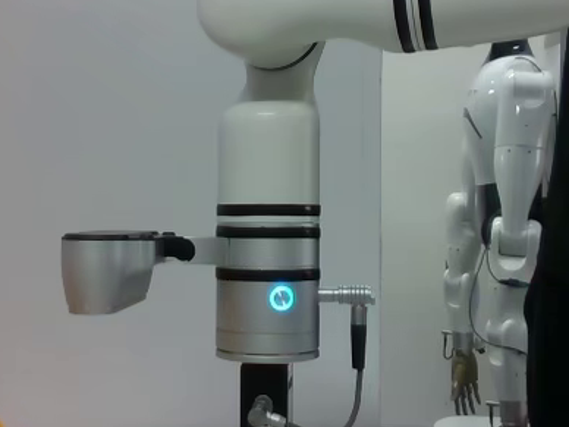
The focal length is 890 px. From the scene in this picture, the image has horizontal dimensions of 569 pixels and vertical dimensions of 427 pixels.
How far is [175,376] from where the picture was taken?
0.835m

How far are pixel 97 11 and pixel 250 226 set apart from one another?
0.352 metres

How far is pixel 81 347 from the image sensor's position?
32.95 inches

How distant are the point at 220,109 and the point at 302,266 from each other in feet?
0.955

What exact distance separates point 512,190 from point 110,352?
122.6cm

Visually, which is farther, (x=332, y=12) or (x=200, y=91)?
(x=200, y=91)

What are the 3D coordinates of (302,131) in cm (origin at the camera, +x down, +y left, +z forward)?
(-5.1, -1.1, 55.5)

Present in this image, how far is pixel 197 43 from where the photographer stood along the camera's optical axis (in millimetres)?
801

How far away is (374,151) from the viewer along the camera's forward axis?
0.800 meters

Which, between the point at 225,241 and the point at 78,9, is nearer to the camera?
the point at 225,241

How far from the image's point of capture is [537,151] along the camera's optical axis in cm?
186.2

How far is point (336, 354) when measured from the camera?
32.47 inches

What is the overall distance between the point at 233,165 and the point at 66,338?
1.185 feet

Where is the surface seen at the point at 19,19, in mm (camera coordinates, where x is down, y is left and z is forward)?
(-177, 241, 807)

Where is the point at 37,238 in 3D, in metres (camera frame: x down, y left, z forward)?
(0.023, 0.230, 0.828)

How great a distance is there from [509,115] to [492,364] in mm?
527

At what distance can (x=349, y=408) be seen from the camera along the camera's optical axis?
83.0 cm

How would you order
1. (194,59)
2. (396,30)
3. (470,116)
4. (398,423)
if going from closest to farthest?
(396,30), (194,59), (470,116), (398,423)

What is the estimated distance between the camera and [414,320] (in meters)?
2.632

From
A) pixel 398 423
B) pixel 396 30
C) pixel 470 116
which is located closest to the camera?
pixel 396 30

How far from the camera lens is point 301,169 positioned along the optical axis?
554 millimetres

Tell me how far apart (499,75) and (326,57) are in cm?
122.9

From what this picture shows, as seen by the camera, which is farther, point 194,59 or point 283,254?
point 194,59
